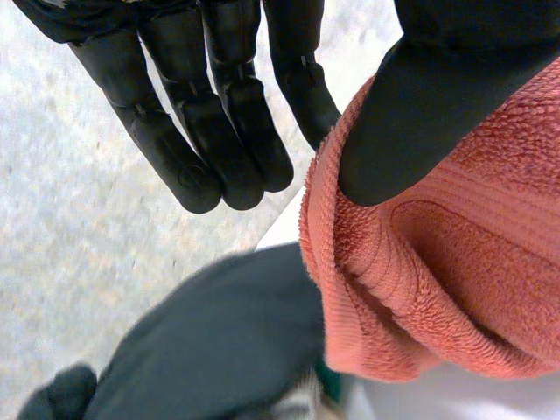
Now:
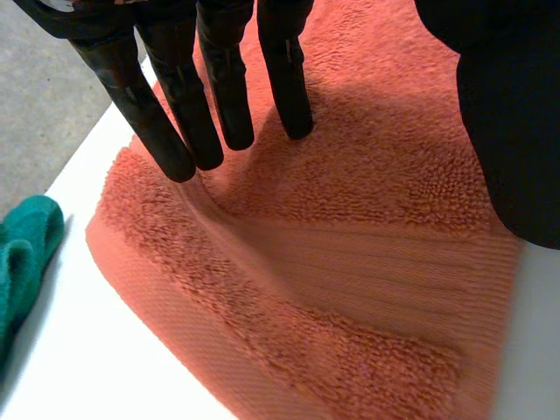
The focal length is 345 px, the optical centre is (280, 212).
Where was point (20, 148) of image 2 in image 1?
[196, 269]
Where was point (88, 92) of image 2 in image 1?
[252, 221]
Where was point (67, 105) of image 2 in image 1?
[235, 232]
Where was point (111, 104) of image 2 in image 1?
[268, 231]
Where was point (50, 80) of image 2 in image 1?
[226, 213]
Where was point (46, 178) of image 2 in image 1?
hidden
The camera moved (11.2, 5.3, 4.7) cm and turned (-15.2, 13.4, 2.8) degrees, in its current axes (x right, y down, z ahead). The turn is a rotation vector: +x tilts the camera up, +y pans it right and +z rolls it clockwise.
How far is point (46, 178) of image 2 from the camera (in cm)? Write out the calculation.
Match in image 1: hidden, so can't triangulate
Depth by eye ~ 55.9 cm
